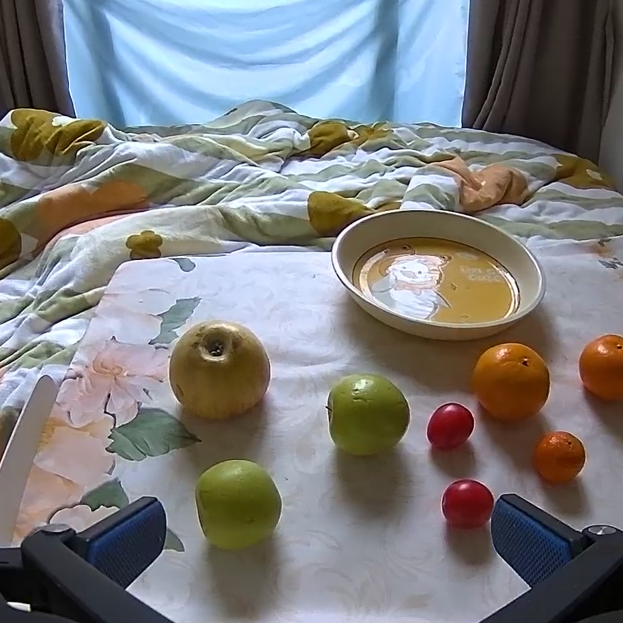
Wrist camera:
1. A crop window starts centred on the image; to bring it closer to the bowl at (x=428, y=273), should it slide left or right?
Right.
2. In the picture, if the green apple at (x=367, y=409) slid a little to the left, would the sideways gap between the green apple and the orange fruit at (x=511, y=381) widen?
Yes.
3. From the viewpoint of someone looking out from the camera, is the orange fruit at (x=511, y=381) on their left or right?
Right.
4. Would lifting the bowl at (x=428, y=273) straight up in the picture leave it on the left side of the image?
No.
